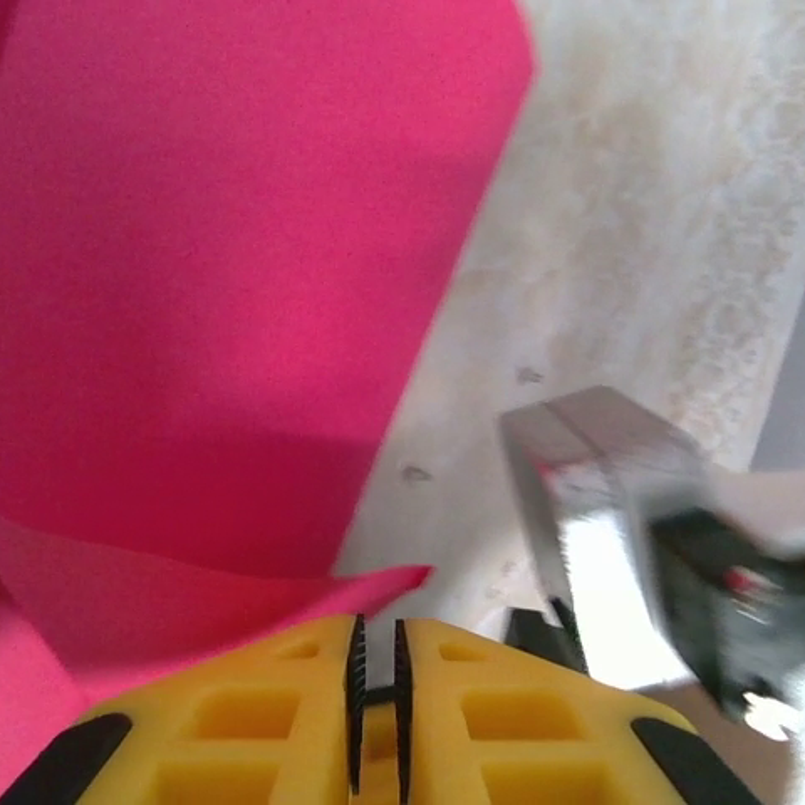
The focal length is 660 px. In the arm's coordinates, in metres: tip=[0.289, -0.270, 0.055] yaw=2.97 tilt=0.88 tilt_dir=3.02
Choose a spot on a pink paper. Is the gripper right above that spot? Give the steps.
Pink paper: pixel (176, 225)
Where the gripper would land: (212, 544)
Gap right in the picture ≈ 0.001 m
Gap up in the picture ≈ 0.055 m
Picture right, in the arm's axes = (cos(yaw), sin(yaw)) = (cos(2.97), sin(2.97)) = (-0.985, 0.171)
Picture up, in the arm's axes = (-sin(yaw), cos(yaw)) = (-0.171, -0.985)
Move = gap right × picture right + gap up × picture up = 0.001 × (-0.985, 0.171) + 0.055 × (-0.171, -0.985) = (-0.010, -0.054) m
New position = tip + move = (0.289, -0.270) + (-0.010, -0.054) = (0.279, -0.324) m
Length of the move = √((-0.010)² + (-0.054)²) = 0.055 m
Lined up (within 0.02 m)? 0.055 ≥ 0.02, so no
